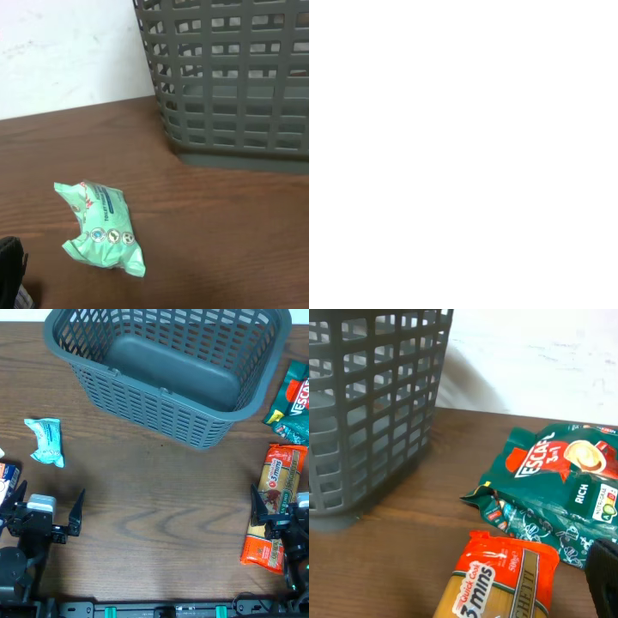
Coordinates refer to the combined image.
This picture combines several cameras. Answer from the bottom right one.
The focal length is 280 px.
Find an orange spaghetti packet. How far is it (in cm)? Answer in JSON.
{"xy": [503, 584], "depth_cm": 23.7}
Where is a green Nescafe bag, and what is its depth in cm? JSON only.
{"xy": [585, 493], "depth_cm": 28.6}
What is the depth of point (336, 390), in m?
0.208
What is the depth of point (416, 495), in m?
0.369
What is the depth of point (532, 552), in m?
0.271
